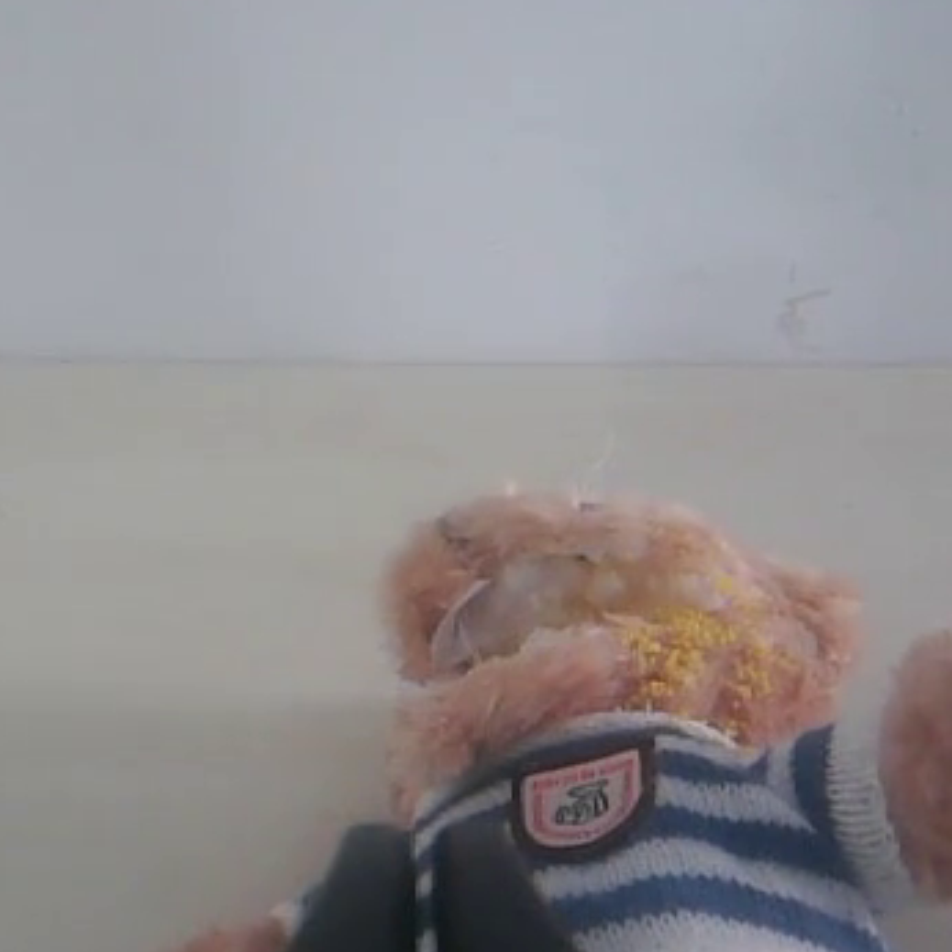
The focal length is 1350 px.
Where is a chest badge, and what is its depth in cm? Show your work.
Pixel: (579, 807)
Edges: (515, 823), (651, 790)
Span in pixels = sqrt((651 - 515)**2 + (823 - 790)**2) = 140 px
Physical span ~ 2.8 cm
Distance = focal length * physical span / span in pixels = 1350 * 2.8 / 140 = 27.0 cm
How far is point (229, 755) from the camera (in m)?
0.423
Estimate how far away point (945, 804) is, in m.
0.256
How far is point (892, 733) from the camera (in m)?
0.262
